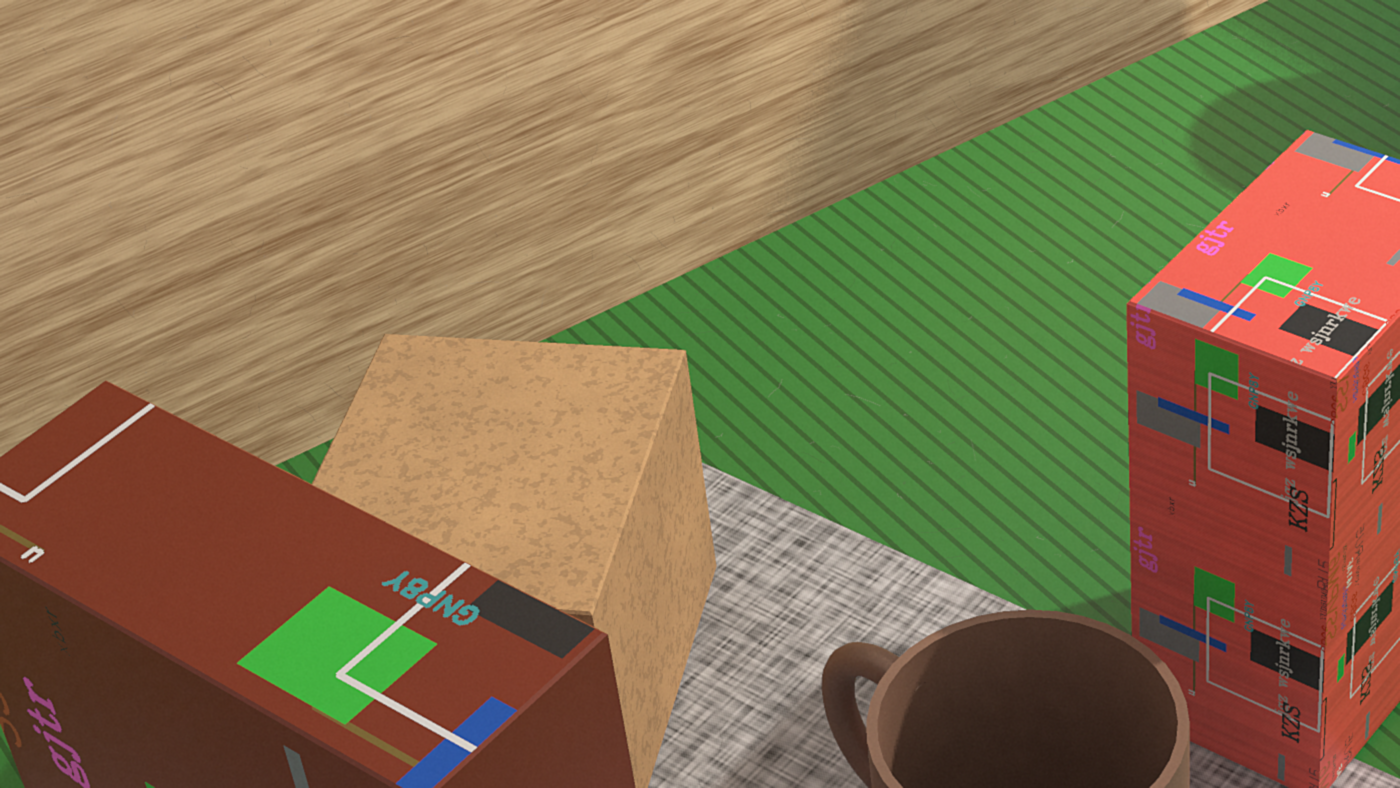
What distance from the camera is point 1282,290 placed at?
30.20 inches

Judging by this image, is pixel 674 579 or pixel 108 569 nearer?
pixel 108 569

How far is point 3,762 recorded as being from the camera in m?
0.915

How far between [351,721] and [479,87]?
2.304 feet

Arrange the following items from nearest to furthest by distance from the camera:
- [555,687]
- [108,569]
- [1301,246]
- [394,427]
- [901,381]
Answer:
1. [555,687]
2. [108,569]
3. [1301,246]
4. [394,427]
5. [901,381]

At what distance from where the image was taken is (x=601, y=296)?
1.374m

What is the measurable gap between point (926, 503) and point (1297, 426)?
22.7cm

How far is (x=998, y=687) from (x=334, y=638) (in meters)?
0.252

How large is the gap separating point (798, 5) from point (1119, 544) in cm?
48.4

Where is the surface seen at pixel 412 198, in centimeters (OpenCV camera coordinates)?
(-13.2, -8.9, 128.1)

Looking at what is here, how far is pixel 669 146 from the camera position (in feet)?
4.427

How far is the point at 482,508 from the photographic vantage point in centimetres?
83.8

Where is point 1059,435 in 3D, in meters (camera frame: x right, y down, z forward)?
(0.126, 0.015, 0.984)

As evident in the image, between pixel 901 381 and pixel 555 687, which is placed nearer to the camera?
pixel 555 687

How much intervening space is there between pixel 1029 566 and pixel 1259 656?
0.423 ft

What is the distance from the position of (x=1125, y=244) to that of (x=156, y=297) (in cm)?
43.4

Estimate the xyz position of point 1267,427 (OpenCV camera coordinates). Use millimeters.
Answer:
(155, 9, 762)

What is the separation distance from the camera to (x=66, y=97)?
3.796 feet

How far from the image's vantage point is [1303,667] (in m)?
0.808

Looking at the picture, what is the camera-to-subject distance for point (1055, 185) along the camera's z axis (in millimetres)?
1099

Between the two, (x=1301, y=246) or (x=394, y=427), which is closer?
(x=1301, y=246)

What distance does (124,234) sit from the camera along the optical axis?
1.206m

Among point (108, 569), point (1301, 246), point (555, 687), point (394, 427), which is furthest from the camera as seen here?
point (394, 427)
